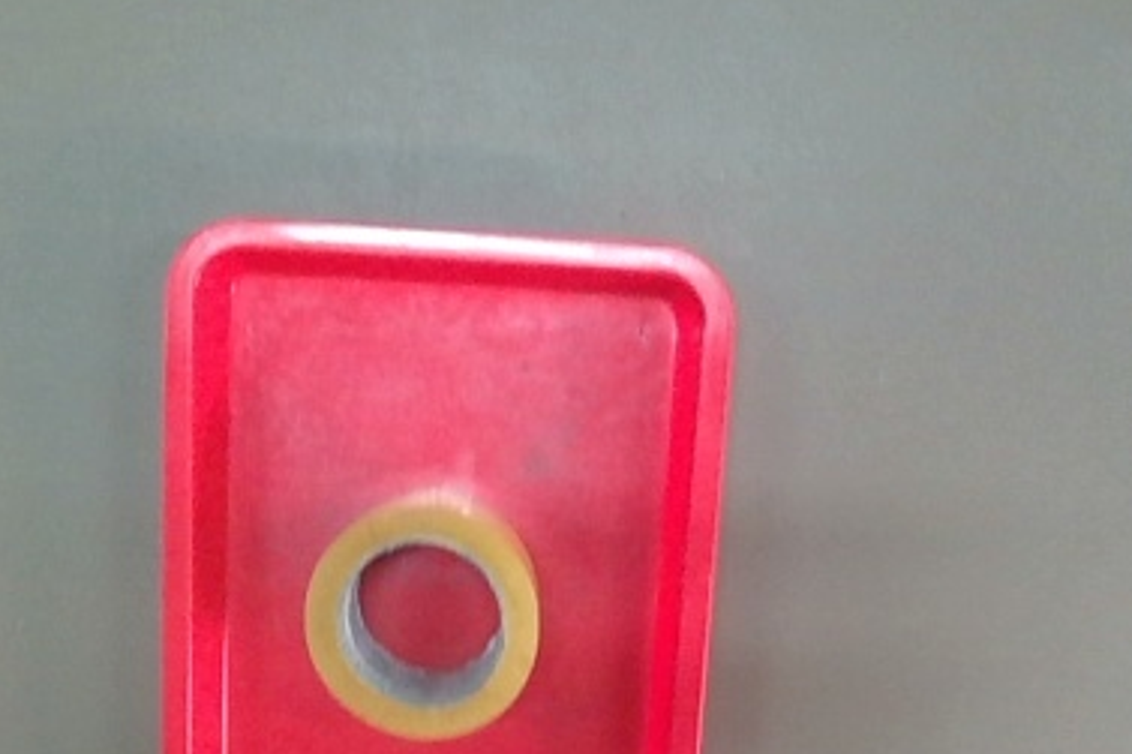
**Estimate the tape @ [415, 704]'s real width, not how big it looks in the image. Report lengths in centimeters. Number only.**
10.8

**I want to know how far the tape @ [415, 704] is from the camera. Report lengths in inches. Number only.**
21.7

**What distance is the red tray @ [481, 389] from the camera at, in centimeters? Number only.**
57.3

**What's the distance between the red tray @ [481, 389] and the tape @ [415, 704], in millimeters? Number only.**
156

